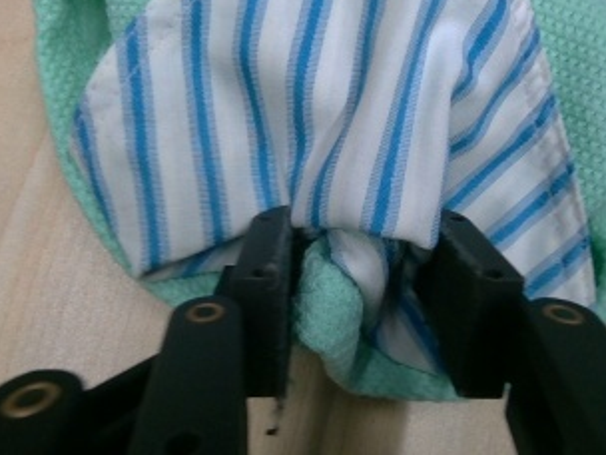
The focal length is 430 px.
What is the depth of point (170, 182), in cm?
9.3
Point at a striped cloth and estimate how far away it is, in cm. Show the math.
Position in the image: (335, 96)
Edge pixels: (82, 173), (573, 173)
Size in pixels = 573 - 82 = 491 px
Actual size ≈ 10.7 cm
Distance from the camera = focal length * actual size / size in pixels = 430 * 10.7 / 491 = 9.4 cm
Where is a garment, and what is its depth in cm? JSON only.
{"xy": [343, 322], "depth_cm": 8.4}
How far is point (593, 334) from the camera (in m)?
0.062
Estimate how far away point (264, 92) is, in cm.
9.1
